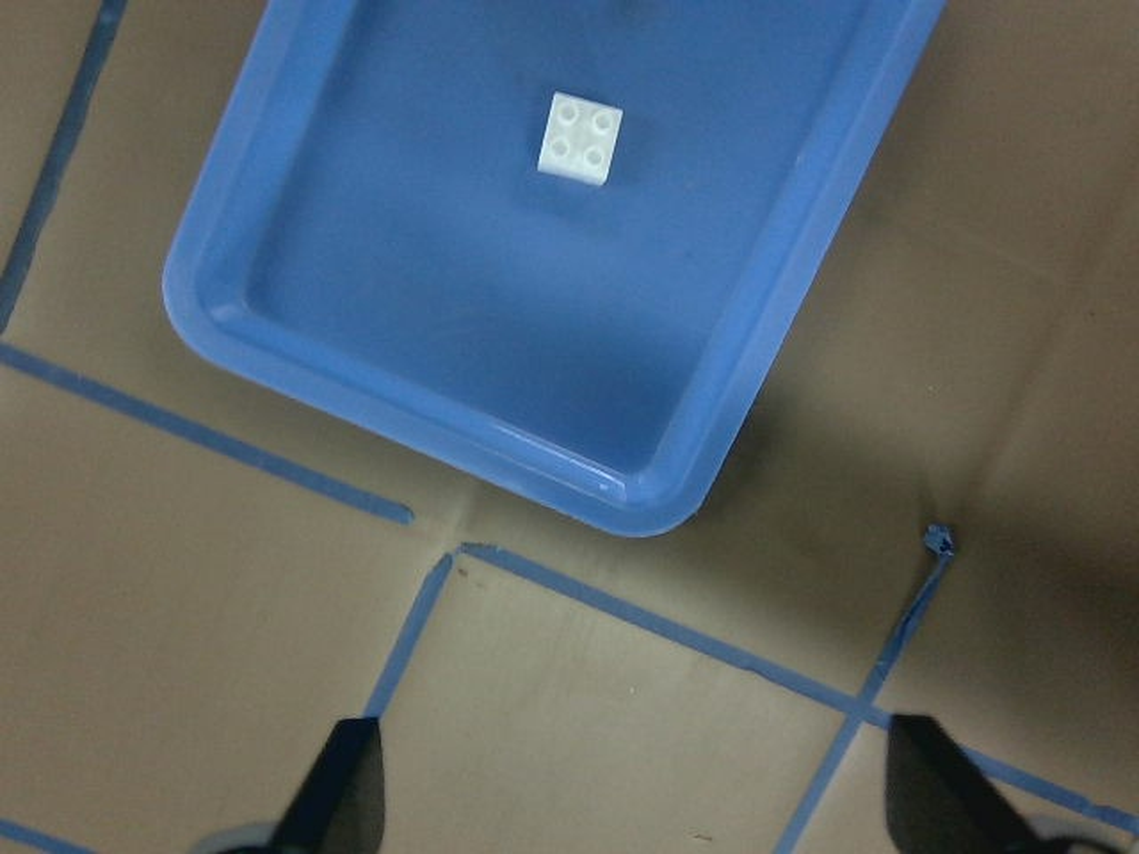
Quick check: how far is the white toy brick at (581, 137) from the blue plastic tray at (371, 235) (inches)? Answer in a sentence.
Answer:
I'd say 4.5 inches.
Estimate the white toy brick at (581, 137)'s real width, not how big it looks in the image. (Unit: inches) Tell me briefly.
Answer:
About 1.3 inches, judging by the image.
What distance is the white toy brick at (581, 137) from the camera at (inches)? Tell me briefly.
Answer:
15.4 inches.
